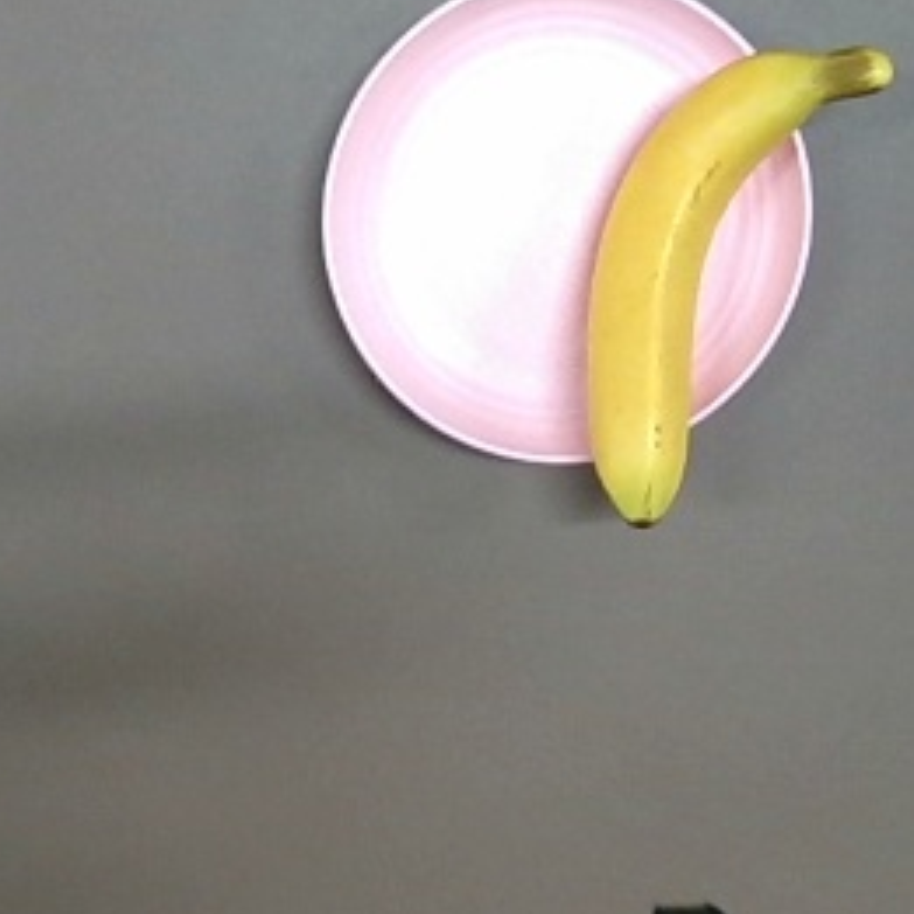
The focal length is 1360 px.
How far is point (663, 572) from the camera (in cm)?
58.8
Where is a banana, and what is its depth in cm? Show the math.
Pixel: (684, 264)
Edges: (592, 448), (796, 53)
Apparent size = √((796 - 592)² + (448 - 53)²) = 445 px
Physical size ≈ 16.3 cm
Distance = focal length · physical size / apparent size = 1360 · 16.3 / 445 = 49.8 cm
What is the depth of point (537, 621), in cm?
59.1
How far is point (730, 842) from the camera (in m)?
0.609
